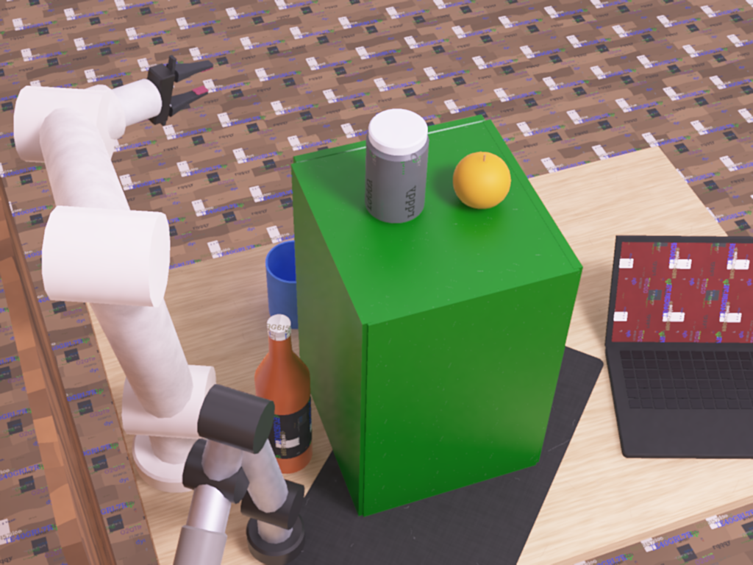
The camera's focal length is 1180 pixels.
* **point <631, 306> depth (from camera) (m):** 1.86
* **distance between the bottle seen at <288, 397> and point <319, 240> (m):** 0.24
* **nearer the camera, point <287, 243> or the jar seen at <395, 165>:** jar seen at <395, 165>
* **farther from camera (the bottle seen at <288, 397> vs point <630, 115>):** point <630, 115>
* **the laptop seen at <682, 346> or point <276, 321> in front:** point <276, 321>
* **range the laptop seen at <682, 346> to the jar seen at <395, 165> (m):** 0.72
* **measured depth of point <319, 240> (m):** 1.48
* **depth at point <394, 148> (m):** 1.37
